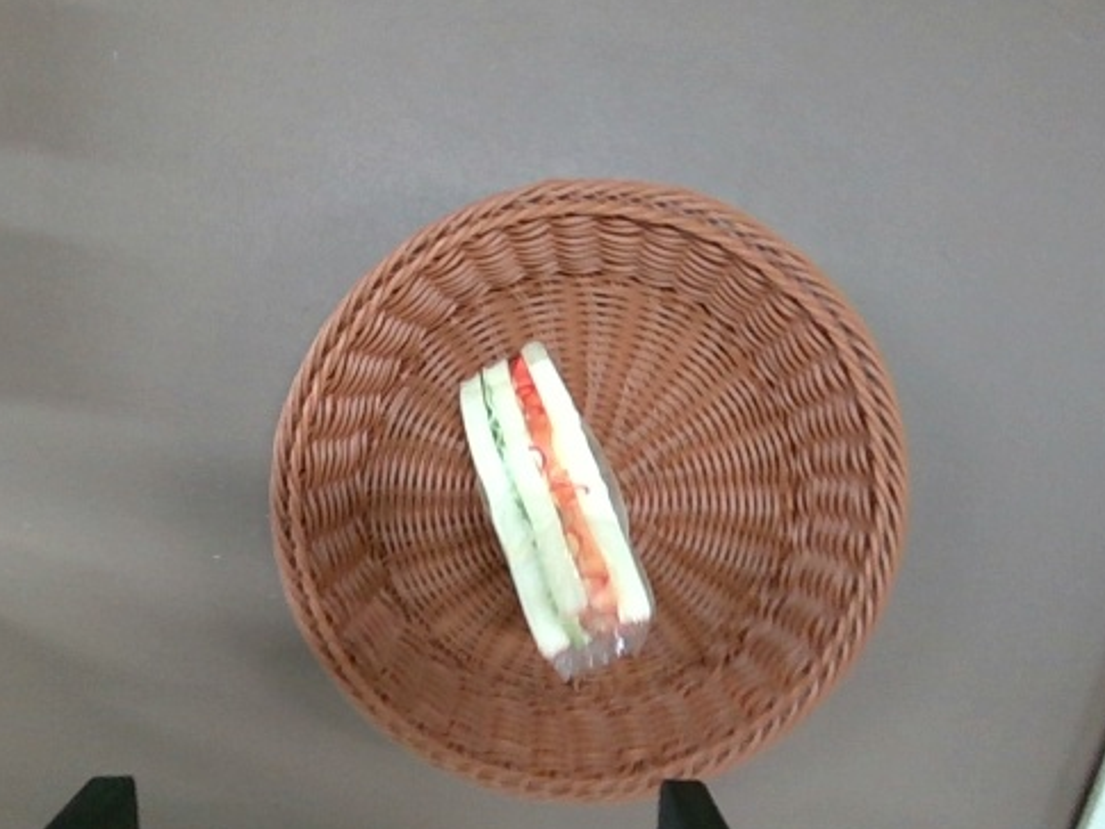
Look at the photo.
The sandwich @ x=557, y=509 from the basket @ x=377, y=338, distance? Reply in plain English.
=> I get 12.0 centimeters.
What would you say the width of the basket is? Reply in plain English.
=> Looks like 29.0 centimeters.
